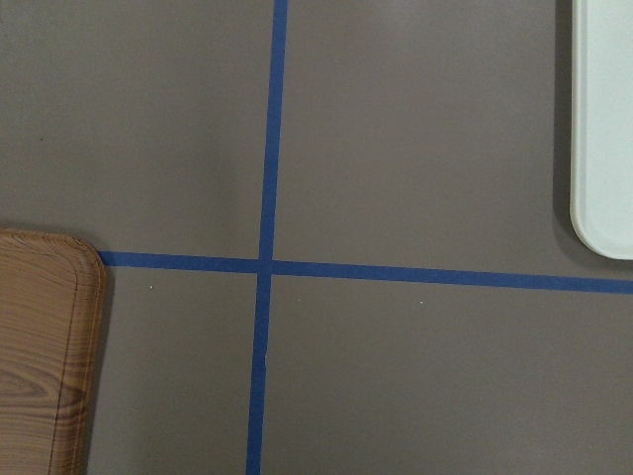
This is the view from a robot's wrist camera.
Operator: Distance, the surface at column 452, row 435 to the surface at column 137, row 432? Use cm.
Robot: 21.9 centimeters
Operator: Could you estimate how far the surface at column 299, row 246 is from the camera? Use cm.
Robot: 32.9 centimeters
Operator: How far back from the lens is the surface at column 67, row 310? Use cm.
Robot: 30.6 centimeters
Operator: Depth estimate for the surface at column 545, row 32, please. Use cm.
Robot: 34.4 centimeters
